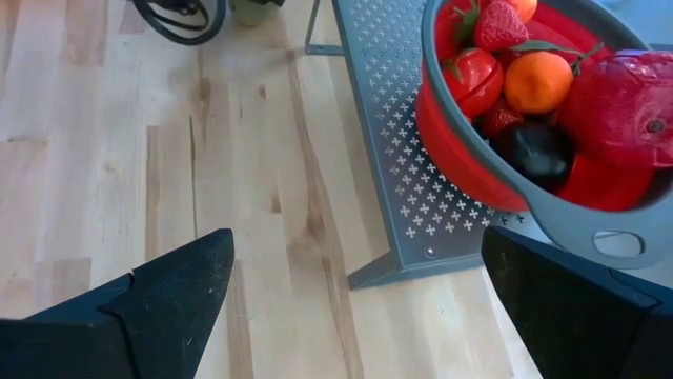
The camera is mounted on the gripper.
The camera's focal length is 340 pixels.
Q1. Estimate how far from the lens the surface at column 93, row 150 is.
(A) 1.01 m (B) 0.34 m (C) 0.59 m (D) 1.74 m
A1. (B) 0.34 m

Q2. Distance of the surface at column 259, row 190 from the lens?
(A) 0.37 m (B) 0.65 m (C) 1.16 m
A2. (A) 0.37 m

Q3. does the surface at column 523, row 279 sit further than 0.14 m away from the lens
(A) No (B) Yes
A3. (A) No

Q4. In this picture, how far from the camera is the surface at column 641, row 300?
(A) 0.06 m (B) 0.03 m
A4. (A) 0.06 m

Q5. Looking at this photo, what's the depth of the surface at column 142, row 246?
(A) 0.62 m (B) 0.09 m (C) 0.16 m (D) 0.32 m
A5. (D) 0.32 m

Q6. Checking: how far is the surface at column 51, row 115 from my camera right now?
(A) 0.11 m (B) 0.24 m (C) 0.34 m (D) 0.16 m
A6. (C) 0.34 m

